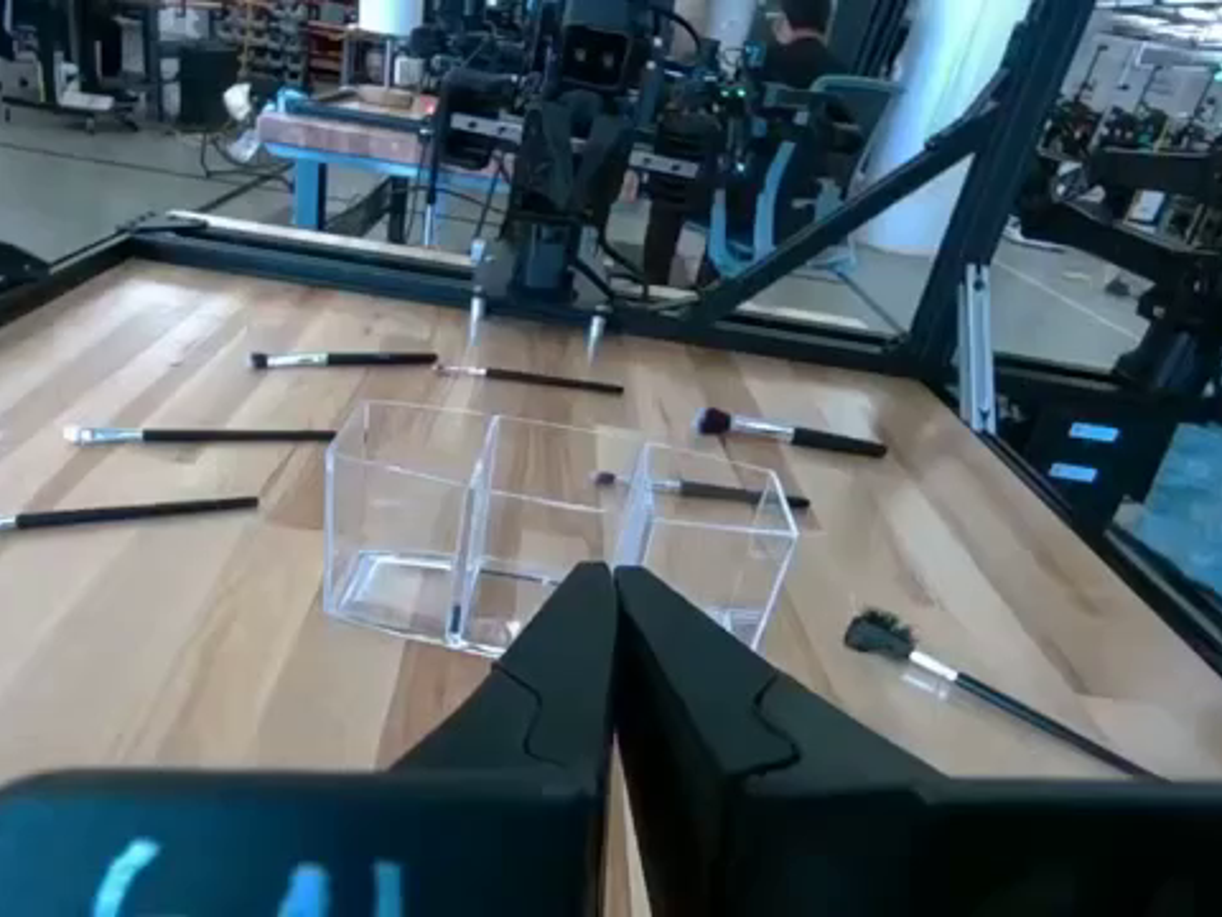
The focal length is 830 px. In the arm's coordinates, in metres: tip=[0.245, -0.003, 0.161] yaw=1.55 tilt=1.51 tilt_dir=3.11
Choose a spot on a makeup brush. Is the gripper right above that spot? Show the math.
Makeup brush: at (879, 635)
Going straight down, the gripper lands: below the picture
Gap right in the picture ≈ 0.168 m
Gap up in the picture ≈ 0.232 m
Picture right, in the arm's axes = (cos(yaw), sin(yaw)) = (cos(1.55), sin(1.55)) = (0.021, 1.000)
Picture up, in the arm's axes = (-sin(yaw), cos(yaw)) = (-1.000, 0.021)
Move = gap right × picture right + gap up × picture up = 0.168 × (0.021, 1.000) + 0.232 × (-1.000, 0.021) = (-0.228, 0.173) m
New position = tip + move = (0.245, -0.003) + (-0.228, 0.173) = (0.017, 0.170) m
Distance to move = √((-0.228)² + 0.173²) = 0.286 m
Lined up (within 0.02 m)? 0.286 ≥ 0.02, so no
